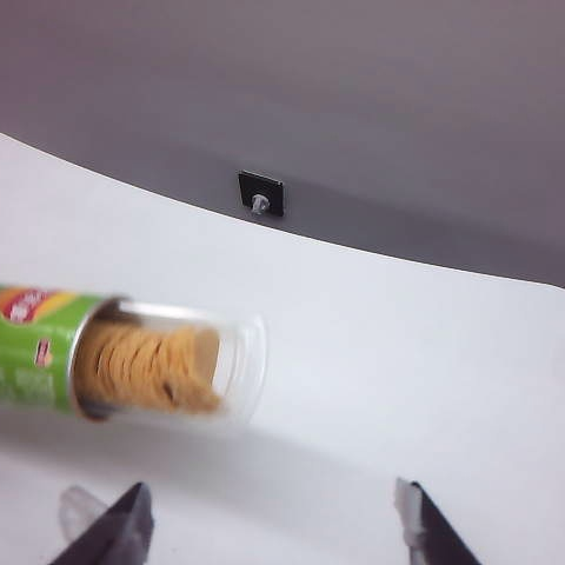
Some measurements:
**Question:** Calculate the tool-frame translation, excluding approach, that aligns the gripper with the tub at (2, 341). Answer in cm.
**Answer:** 15.4 to the left and 8.3 down

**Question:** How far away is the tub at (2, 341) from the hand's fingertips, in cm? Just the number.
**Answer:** 22.7

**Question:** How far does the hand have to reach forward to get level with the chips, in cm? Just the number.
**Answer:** 13.7

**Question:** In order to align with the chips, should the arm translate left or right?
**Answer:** left

